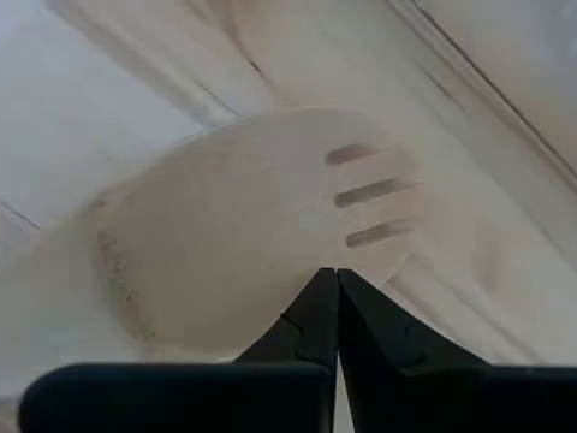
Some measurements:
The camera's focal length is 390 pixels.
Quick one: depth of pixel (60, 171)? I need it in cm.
Looks like 10.3 cm.
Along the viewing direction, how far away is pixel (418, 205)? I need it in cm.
About 12.4 cm.
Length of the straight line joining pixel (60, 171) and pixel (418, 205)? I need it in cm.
Looks like 10.4 cm.
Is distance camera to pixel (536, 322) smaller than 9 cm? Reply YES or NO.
NO
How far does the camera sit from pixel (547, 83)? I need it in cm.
Somewhere near 13.8 cm.
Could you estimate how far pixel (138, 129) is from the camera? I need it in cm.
Around 10.8 cm.
